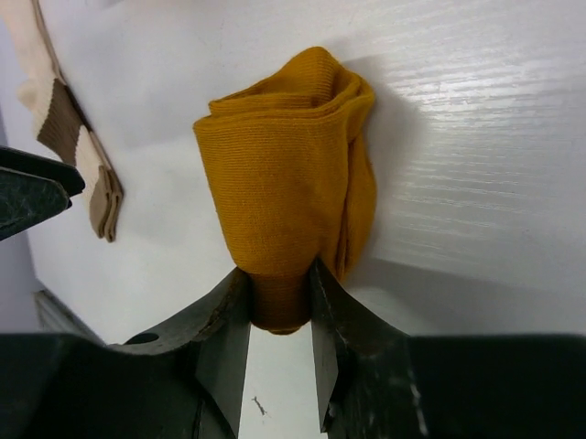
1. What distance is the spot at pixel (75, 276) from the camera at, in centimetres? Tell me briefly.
Approximately 42.8 cm.
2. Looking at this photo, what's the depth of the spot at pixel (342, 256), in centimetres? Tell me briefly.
It's 14.2 cm away.
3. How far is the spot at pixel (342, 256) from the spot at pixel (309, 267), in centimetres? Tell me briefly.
Estimated: 1.6 cm.
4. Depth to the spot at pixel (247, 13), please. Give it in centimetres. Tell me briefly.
It's about 16.5 cm away.
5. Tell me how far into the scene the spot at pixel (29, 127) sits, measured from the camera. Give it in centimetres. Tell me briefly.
Roughly 42.5 cm.
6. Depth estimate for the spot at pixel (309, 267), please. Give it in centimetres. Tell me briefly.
13.4 cm or so.
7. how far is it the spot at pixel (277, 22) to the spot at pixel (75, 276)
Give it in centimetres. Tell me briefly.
Just about 40.3 cm.
